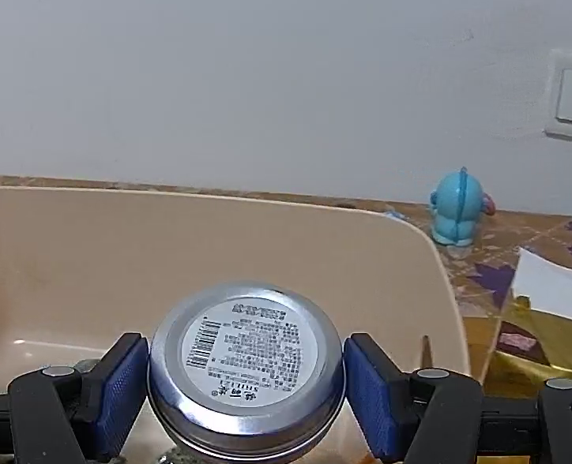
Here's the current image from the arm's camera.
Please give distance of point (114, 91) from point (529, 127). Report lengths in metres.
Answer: ~0.436 metres
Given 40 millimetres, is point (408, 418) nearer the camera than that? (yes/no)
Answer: no
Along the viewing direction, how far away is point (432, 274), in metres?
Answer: ~0.277 metres
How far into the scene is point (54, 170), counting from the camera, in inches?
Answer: ~25.5 inches
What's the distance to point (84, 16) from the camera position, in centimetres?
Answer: ~55.9 centimetres
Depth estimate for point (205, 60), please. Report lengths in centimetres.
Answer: ~57.1 centimetres
